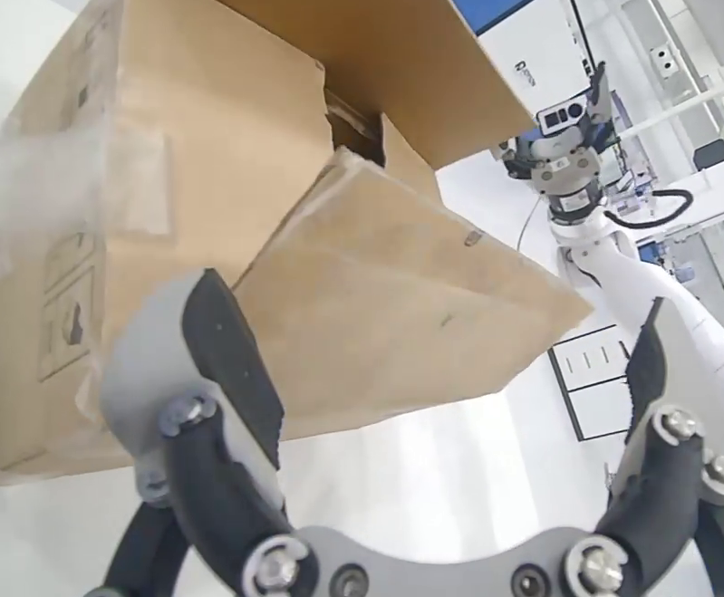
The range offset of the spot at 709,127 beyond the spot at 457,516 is 173 inches.
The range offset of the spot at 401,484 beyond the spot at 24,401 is 12 inches.
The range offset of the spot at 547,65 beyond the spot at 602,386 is 18 inches.
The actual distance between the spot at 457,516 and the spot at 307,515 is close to 10 inches.
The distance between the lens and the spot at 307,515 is 16 inches.
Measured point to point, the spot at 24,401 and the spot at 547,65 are 160 inches apart.
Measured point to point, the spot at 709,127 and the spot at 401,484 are 271 inches apart.
